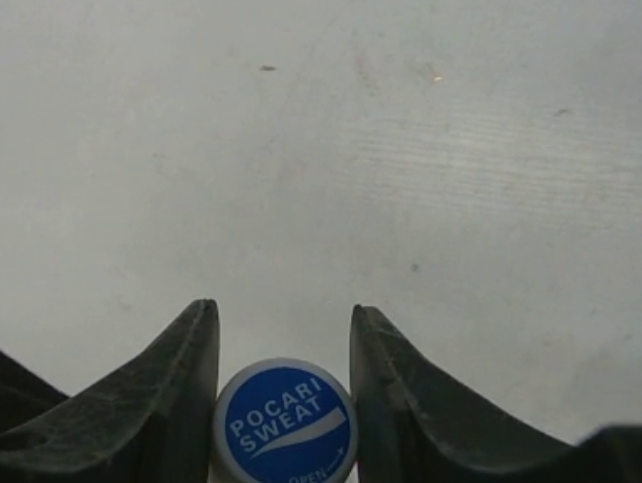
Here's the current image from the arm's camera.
Q1. What's the depth of the blue cap in this frame? No need to be exact.
A1. 117 mm.

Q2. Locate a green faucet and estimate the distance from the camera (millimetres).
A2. Can't see any green faucet.

